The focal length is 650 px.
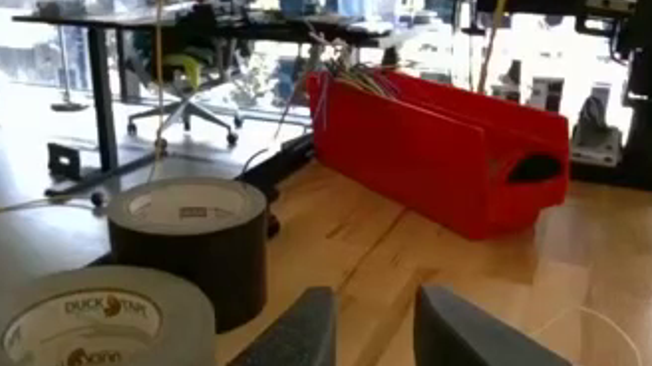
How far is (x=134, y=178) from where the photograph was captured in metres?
3.207

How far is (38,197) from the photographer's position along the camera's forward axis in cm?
290.6

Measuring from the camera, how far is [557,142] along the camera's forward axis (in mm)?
584

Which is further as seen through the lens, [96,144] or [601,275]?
[96,144]

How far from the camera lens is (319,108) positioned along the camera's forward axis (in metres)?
0.733

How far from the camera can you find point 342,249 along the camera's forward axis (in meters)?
0.544

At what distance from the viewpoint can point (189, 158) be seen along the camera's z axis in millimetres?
3463

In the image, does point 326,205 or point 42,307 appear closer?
point 42,307

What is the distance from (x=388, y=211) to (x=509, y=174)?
0.122 meters

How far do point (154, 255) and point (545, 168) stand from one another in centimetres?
35.8

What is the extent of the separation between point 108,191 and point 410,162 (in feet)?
8.617

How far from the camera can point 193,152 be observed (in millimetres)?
3529

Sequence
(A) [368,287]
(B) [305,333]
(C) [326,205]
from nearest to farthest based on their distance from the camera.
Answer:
(B) [305,333] → (A) [368,287] → (C) [326,205]

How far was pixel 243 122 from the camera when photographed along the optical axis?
360.4 cm

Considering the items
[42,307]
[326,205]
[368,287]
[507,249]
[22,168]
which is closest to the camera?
[42,307]

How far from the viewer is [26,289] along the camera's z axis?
1.186 feet

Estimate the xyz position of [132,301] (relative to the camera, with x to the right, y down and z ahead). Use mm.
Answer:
(-111, 68, 362)

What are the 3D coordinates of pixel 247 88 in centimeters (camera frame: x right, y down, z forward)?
(-44.0, -52.2, 358.1)

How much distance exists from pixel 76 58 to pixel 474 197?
4144mm

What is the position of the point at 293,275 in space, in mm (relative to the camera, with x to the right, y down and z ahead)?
(-26, 72, 494)

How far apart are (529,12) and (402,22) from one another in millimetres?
1500

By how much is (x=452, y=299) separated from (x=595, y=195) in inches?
25.92

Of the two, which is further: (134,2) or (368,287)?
(134,2)
